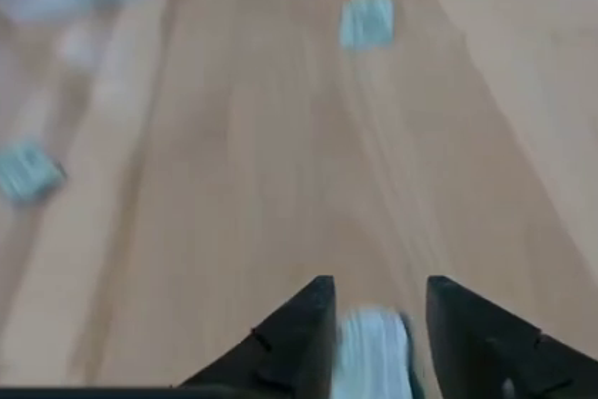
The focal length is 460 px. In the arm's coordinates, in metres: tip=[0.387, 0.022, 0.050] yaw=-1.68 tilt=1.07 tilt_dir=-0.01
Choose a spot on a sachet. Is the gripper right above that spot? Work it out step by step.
Sachet: pixel (373, 385)
Spot straight below the gripper: (396, 384)
Gap right in the image ≈ -0.007 m
Gap up in the image ≈ 0.000 m
Image right, in the arm's axes = (cos(yaw), sin(yaw)) = (cos(-1.68), sin(-1.68)) = (-0.109, -0.994)
Image up, in the arm's axes = (-sin(yaw), cos(yaw)) = (0.994, -0.109)
Move = gap right × image right + gap up × image up = -0.007 × (-0.109, -0.994) + 0.000 × (0.994, -0.109) = (0.001, 0.007) m
Target = tip + move = (0.387, 0.022) + (0.001, 0.007) = (0.388, 0.029) m
Distance to move = √(0.001² + 0.007²) = 0.007 m
Lined up (within 0.02 m)? 0.007 < 0.02, so yes
